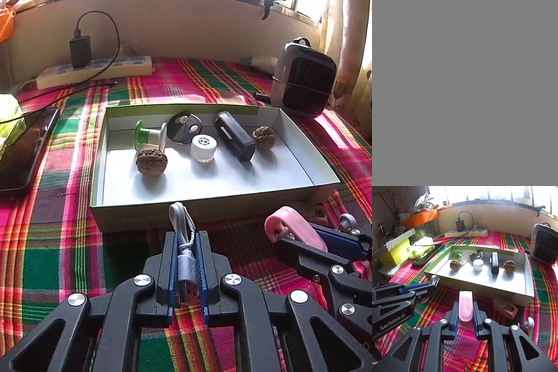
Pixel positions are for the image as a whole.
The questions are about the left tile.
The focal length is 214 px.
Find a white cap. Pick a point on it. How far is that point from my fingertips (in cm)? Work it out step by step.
Where the fingertips would meet: at (184, 239), depth ≈ 13.1 cm
White cap: at (203, 149), depth ≈ 21.8 cm
Ahead = object depth - fingertip depth = 21.8 - 13.1 = 8.7 cm
Right of the fingertips ≈ 2.0 cm
Down from the fingertips ≈ -7.0 cm
Distance = √(ahead² + right² + down²) = √(8.7² + 2.0² + (-7.0)²) = 11.3 cm
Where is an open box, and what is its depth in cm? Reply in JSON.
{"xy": [210, 214], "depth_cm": 17.1}
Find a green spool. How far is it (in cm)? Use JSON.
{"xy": [147, 136], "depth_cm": 21.5}
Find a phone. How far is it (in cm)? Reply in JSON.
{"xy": [20, 150], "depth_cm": 21.3}
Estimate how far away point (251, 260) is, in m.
0.162
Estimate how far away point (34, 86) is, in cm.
35.5
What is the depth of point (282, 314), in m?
0.061
